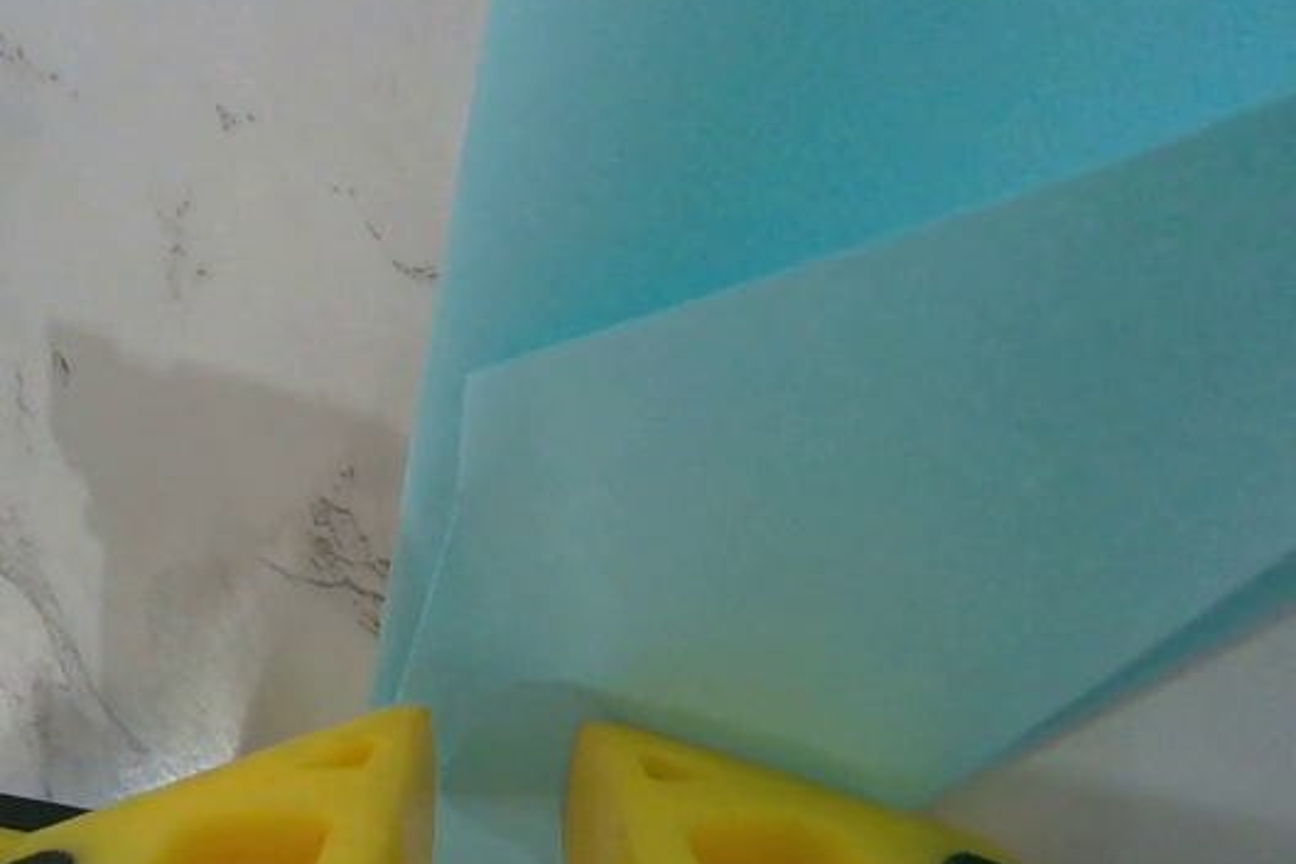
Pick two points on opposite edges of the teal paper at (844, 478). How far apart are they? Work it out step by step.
Actual size ≈ 3.8 cm
Endpoints: (777, 277), (947, 782)
Size in the image = √((947 − 777)² + (782 − 277)²) = 533 px
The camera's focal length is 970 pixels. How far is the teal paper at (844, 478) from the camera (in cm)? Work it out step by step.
Depth = focal length × actual size ÷ size in the image = 970 × 3.8 ÷ 533 = 6.9 cm
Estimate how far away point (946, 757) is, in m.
0.07
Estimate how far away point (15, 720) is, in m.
0.18
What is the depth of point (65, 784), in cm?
17.2
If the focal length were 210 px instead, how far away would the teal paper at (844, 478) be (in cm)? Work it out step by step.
Depth = focal length × actual size ÷ size in the image = 210 × 3.8 ÷ 533 = 1.5 cm
